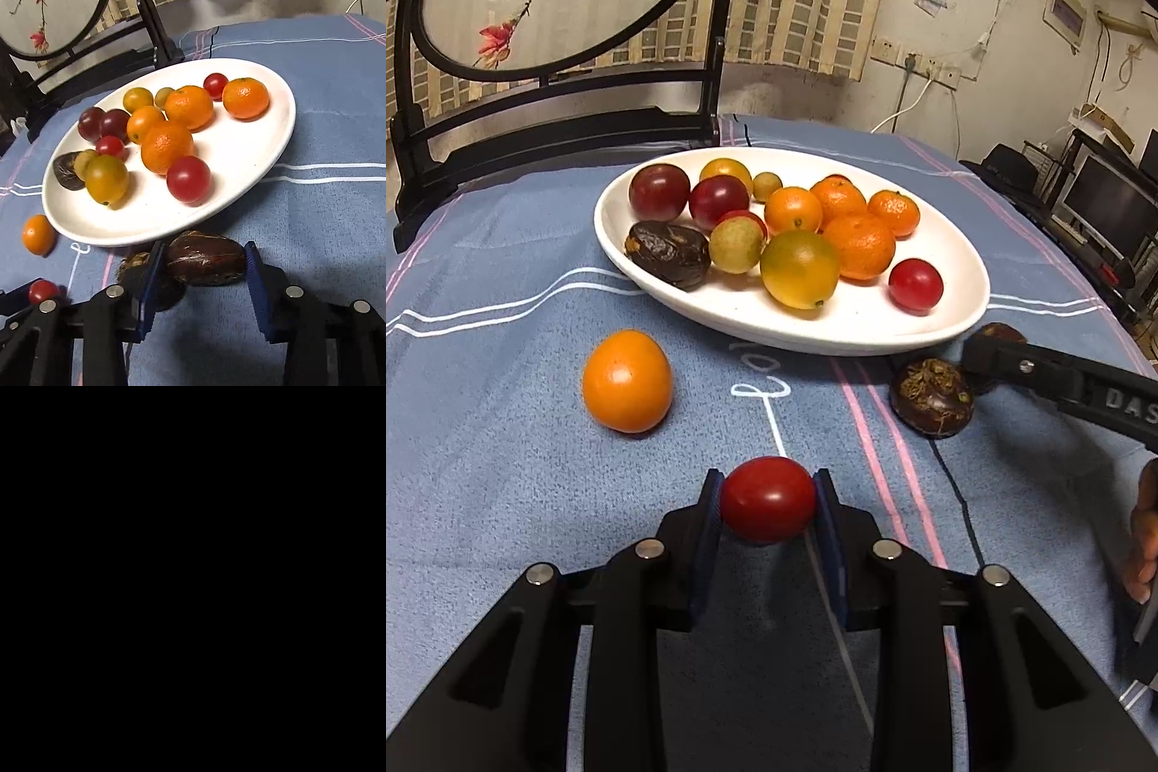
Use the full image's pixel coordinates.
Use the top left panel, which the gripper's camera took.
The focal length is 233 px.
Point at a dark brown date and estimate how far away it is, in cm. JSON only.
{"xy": [204, 259], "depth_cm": 10.6}
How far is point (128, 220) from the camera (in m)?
0.173
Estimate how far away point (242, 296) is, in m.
0.121
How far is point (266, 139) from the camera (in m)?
0.178
